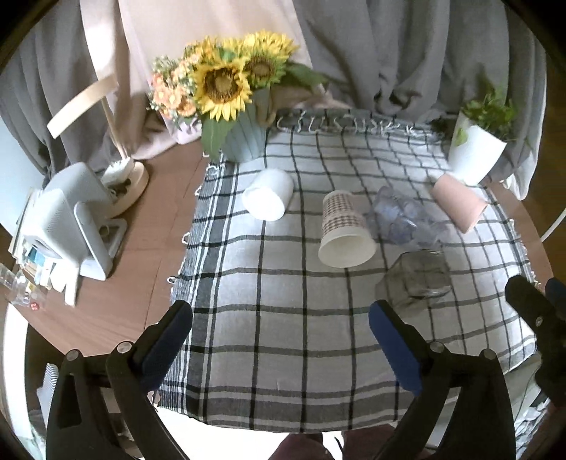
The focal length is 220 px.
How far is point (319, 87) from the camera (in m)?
0.421
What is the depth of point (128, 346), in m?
0.063
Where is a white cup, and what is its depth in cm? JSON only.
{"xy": [266, 198], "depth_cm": 31.6}
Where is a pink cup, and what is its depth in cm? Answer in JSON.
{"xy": [456, 200], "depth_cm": 29.2}
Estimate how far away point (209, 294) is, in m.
0.289
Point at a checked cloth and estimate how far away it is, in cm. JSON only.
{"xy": [279, 350], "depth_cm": 24.3}
